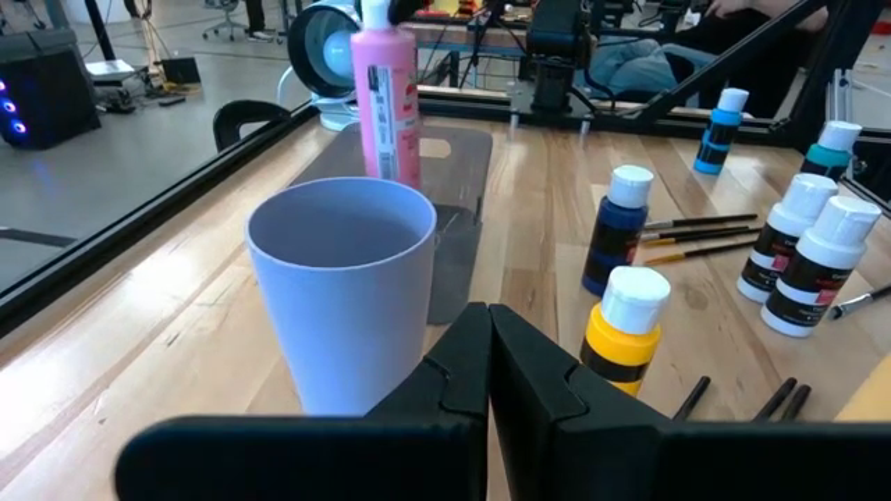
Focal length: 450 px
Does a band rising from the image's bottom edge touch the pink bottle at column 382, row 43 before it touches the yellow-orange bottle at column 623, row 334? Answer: no
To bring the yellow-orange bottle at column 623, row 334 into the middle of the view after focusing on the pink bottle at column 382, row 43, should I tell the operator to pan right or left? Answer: right
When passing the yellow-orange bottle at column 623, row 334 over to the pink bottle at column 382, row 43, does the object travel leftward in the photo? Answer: yes
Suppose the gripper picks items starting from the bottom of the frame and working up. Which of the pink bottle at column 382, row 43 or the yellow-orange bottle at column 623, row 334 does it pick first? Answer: the yellow-orange bottle
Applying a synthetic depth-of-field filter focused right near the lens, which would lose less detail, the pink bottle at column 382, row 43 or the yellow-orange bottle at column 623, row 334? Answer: the yellow-orange bottle
